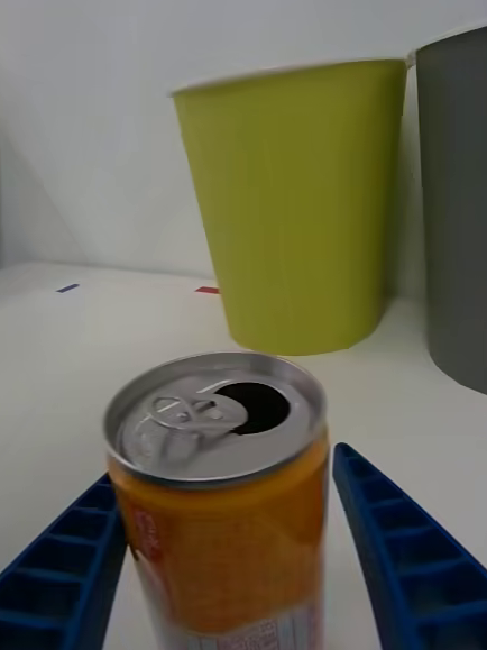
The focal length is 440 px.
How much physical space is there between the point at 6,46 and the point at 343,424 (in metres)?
0.717

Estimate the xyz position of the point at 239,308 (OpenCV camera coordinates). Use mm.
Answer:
(-4, -15, 413)

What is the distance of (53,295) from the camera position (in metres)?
0.656

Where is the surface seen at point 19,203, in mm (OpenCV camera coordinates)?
(-398, -216, 778)

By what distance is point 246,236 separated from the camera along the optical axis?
36.7 cm

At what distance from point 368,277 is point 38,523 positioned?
31.3 cm

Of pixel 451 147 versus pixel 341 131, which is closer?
pixel 451 147

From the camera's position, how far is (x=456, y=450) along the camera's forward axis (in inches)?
10.59

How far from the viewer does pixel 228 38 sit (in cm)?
48.9

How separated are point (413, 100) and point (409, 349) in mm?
227

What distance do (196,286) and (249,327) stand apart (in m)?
0.224

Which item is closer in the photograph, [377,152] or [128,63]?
[377,152]

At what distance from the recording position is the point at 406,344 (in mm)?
404

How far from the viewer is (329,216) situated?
0.345m

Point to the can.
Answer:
(224,533)

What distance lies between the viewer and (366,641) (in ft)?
0.567

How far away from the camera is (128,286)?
652 millimetres

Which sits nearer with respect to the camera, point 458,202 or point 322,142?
point 458,202
